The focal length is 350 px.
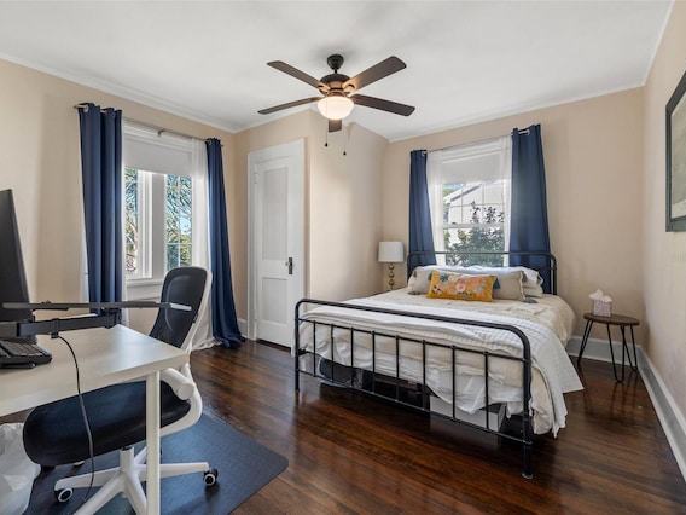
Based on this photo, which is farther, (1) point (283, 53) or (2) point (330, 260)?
(2) point (330, 260)

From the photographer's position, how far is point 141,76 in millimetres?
2904

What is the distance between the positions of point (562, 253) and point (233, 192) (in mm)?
3755

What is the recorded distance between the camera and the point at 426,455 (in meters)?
1.88

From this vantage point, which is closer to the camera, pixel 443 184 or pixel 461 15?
pixel 461 15

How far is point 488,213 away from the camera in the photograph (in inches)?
163

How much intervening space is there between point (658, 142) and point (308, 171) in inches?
112

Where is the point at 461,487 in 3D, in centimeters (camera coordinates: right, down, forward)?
(55, 107, 164)

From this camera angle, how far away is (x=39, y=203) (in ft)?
8.74

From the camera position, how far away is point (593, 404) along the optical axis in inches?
98.8

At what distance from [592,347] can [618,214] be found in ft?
4.25

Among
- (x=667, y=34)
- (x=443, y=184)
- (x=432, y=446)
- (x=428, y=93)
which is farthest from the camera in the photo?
(x=443, y=184)

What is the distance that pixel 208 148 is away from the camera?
3.85 meters

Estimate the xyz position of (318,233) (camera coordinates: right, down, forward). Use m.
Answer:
(-0.28, -0.26, 3.75)

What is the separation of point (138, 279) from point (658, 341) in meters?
4.39

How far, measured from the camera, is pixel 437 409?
2.14m

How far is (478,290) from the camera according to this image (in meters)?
3.28

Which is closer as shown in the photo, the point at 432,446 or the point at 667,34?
the point at 432,446

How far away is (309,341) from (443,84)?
2.59m

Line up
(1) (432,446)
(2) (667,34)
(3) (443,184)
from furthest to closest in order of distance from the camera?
(3) (443,184), (2) (667,34), (1) (432,446)

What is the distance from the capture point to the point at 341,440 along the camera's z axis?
200cm

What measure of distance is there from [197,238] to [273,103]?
1.67 meters

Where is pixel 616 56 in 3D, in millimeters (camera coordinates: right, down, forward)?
(2138, -1579, 2814)
